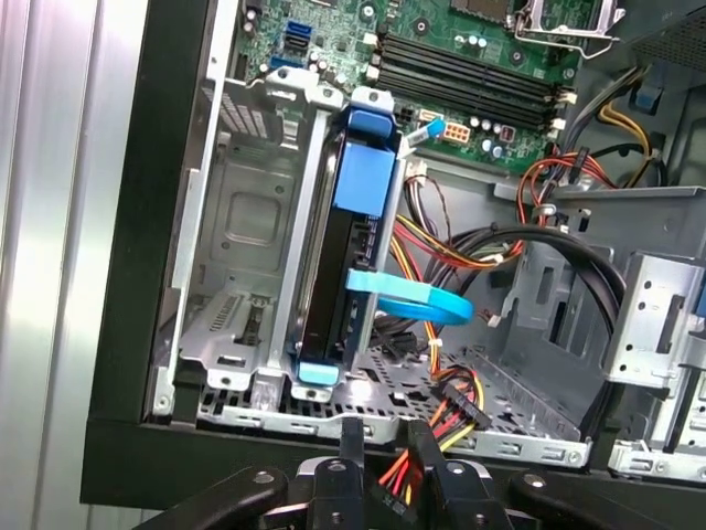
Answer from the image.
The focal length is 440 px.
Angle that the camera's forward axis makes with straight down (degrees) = 11°
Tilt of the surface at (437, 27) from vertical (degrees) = 88°
